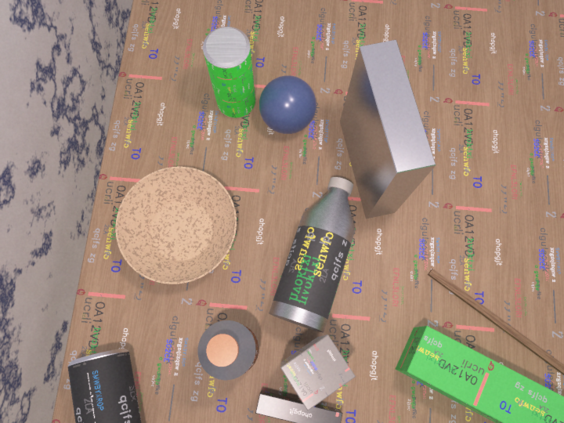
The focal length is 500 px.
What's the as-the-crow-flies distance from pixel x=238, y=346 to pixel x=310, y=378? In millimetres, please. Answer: 76
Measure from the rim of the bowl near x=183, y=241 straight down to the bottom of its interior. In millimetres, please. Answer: 34
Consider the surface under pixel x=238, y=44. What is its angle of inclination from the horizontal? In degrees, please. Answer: 0
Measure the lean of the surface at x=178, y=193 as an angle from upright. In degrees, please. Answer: 46
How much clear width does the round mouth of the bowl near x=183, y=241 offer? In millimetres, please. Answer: 142
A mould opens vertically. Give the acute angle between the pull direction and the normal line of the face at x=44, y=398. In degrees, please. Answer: 90
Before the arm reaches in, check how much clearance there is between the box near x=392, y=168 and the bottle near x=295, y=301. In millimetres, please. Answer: 12
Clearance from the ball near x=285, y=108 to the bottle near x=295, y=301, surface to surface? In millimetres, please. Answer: 75
